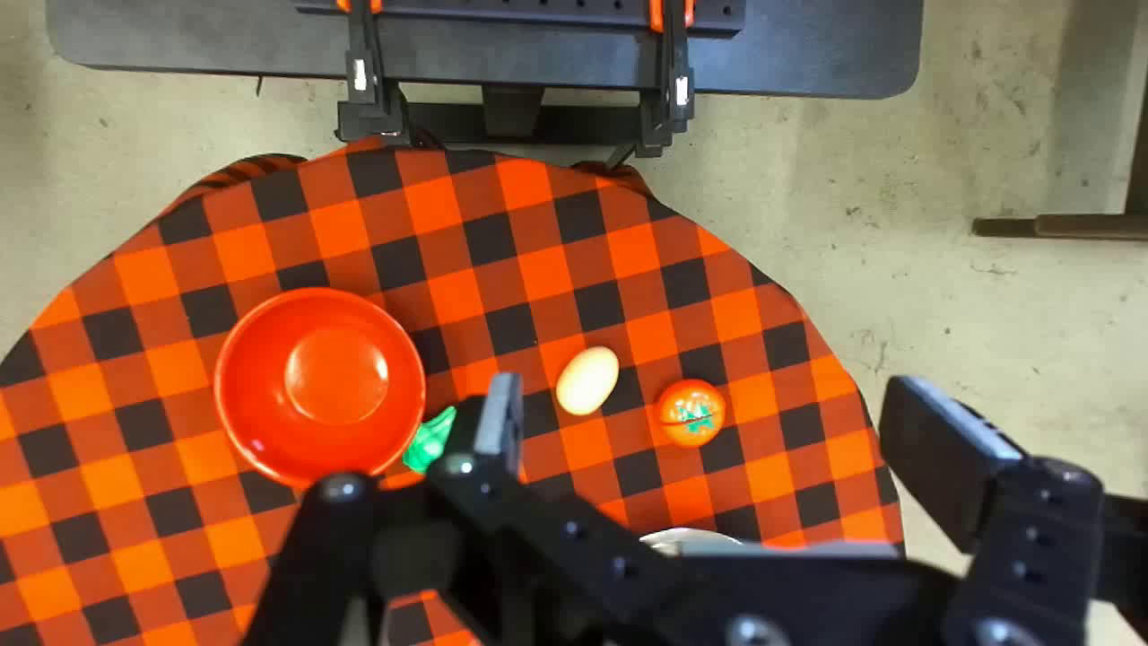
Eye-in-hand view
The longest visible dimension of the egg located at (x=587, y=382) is 67 mm.
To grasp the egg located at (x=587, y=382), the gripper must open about 46 mm.
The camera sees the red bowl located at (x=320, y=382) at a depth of 575 mm.
